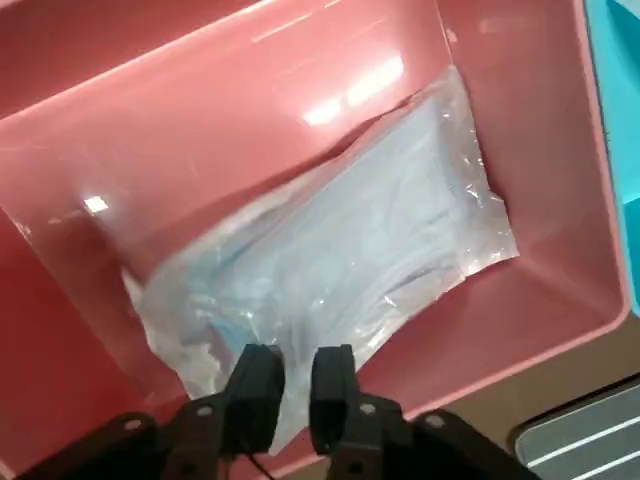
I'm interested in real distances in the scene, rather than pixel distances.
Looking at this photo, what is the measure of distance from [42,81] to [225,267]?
0.150 meters

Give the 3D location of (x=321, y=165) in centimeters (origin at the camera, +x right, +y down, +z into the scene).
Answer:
(-0.1, -5.3, 26.1)

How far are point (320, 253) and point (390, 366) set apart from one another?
0.281ft

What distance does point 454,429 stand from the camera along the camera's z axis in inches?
3.71

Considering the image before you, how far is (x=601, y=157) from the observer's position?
0.177m

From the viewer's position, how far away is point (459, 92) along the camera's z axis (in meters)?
0.253

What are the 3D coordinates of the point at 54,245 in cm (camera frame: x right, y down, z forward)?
(-18.1, 0.1, 25.8)

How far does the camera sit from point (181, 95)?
0.789 feet

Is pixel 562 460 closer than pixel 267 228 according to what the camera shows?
No

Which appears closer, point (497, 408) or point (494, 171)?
point (494, 171)

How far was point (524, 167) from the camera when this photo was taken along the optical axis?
23.1 cm

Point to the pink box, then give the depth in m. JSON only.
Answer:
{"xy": [151, 130], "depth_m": 0.244}

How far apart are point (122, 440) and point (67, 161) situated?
0.217 meters

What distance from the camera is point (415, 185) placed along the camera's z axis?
0.863 feet

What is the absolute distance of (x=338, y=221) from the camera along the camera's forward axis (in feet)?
0.858

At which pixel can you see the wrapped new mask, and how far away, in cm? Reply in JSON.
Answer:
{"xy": [340, 259], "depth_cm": 26.6}

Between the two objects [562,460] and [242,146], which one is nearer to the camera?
[242,146]

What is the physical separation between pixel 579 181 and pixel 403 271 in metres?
0.120

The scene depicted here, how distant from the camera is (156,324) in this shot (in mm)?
267
